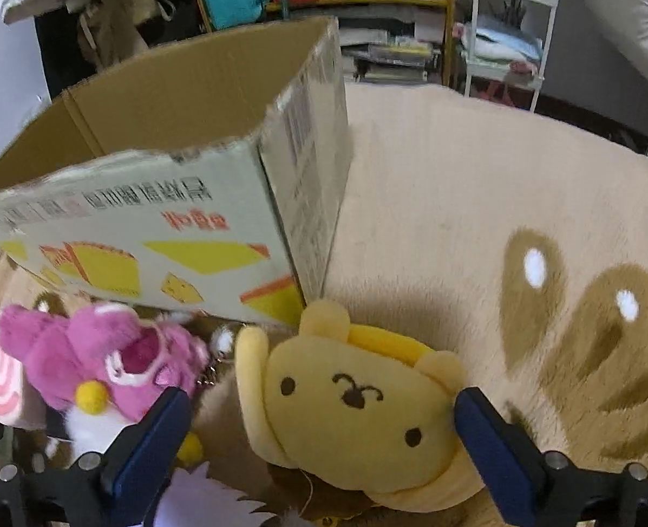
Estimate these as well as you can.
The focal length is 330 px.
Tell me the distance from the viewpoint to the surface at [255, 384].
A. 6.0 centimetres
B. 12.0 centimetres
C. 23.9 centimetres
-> B
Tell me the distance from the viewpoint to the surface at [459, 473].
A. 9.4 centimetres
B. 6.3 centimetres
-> A
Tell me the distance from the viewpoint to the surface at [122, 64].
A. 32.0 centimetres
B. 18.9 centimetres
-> B
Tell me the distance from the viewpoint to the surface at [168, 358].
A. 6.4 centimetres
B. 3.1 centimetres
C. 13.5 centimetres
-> C
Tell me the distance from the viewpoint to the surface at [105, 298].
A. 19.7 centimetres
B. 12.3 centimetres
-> A
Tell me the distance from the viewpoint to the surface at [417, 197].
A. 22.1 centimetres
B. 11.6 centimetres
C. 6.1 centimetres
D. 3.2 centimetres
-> A
